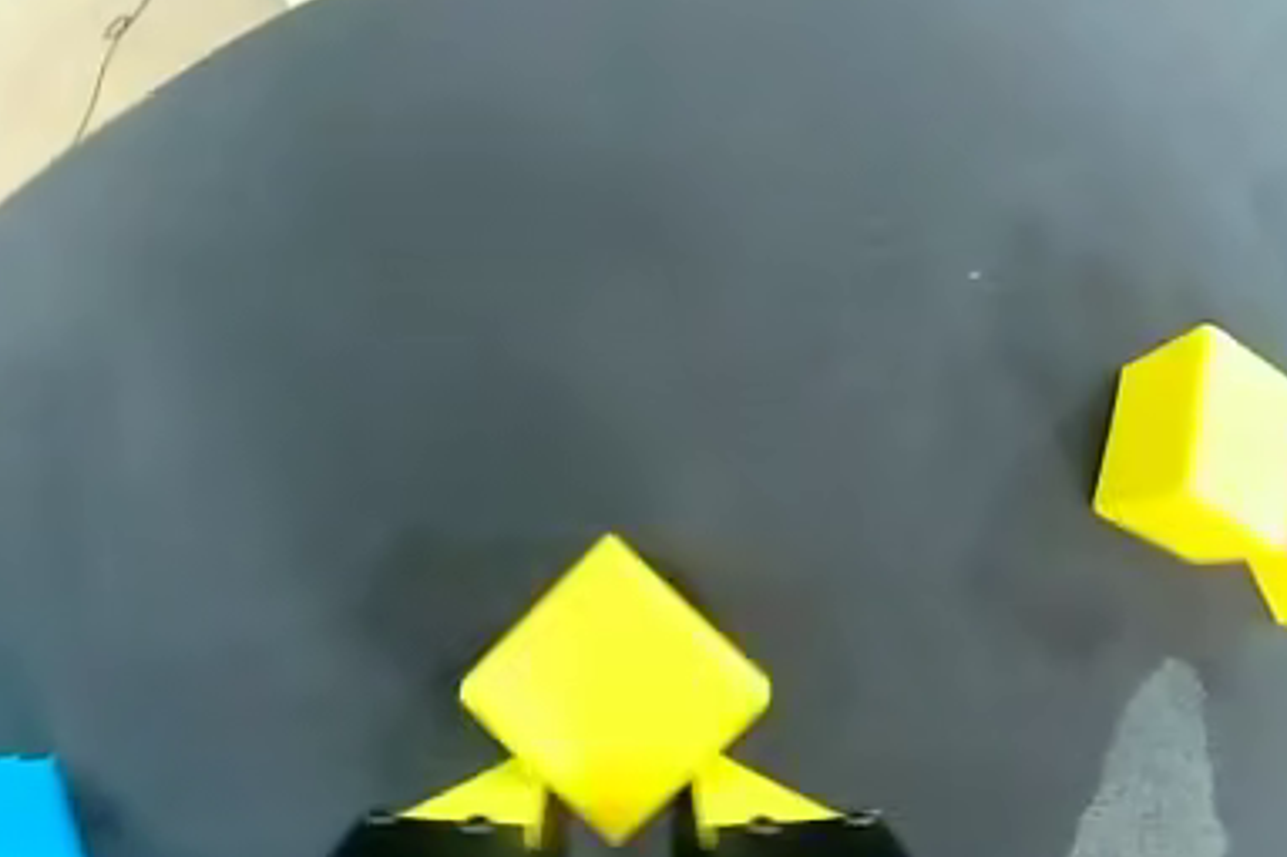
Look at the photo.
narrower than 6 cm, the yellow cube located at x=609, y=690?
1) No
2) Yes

2

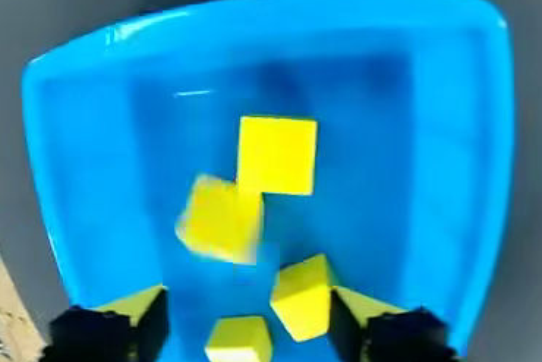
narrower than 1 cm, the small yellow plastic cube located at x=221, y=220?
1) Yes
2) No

2

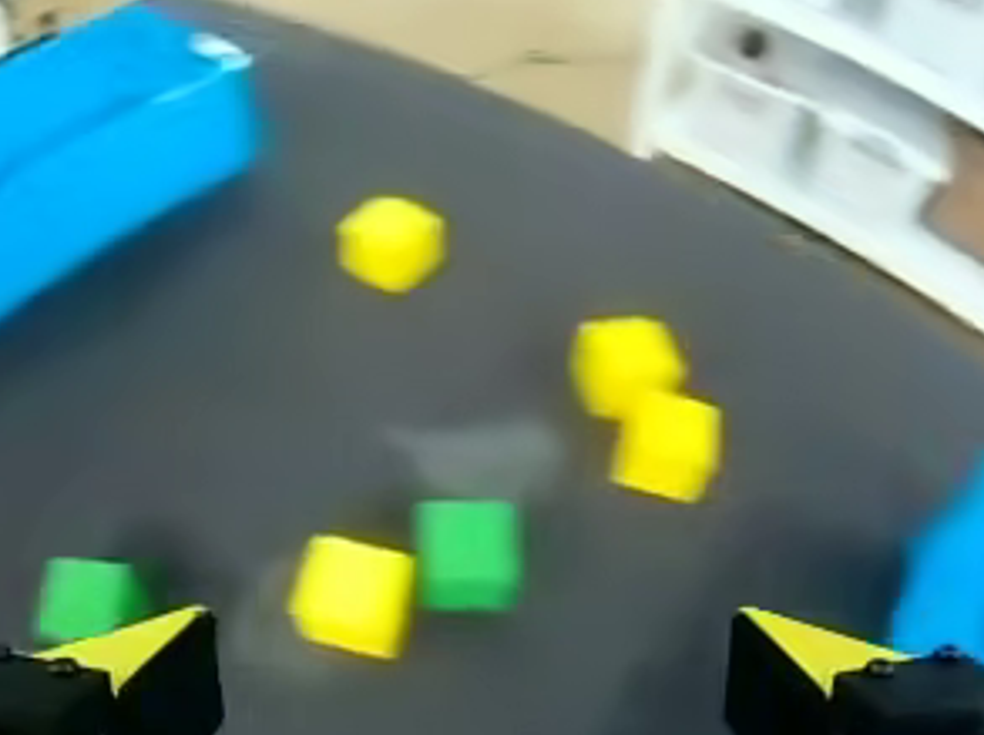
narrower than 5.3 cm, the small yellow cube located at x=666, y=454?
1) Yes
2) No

1

